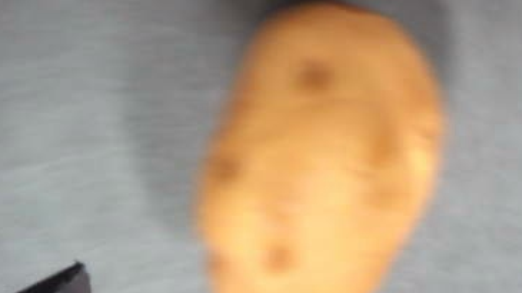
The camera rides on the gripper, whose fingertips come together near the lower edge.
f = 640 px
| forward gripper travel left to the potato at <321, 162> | 4.7cm. |
